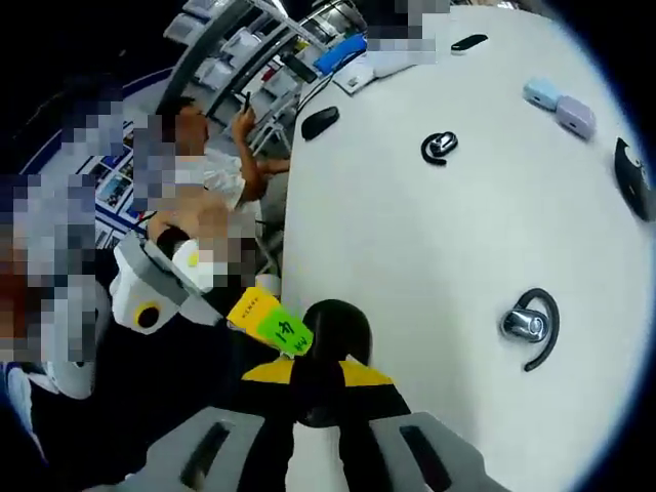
Operator: How do the spot at 465,354 and the spot at 417,137 compare, which is closer to the camera?
1. the spot at 417,137
2. the spot at 465,354
Robot: 2
Operator: How do the tabletop at pixel 410,236 and the spot at 263,98 compare, which is closer to the camera?
1. the tabletop at pixel 410,236
2. the spot at 263,98
Robot: 1
Operator: How do the spot at 270,318 and the spot at 259,138 compare, which is closer to the camera?
1. the spot at 259,138
2. the spot at 270,318
Robot: 2
Operator: Camera distance of the spot at 458,316?
1. 199 mm
2. 119 mm
Robot: 2
Operator: Is the spot at 414,340 less than 80 mm away from where the picture was taken?
1. No
2. Yes
Robot: 1
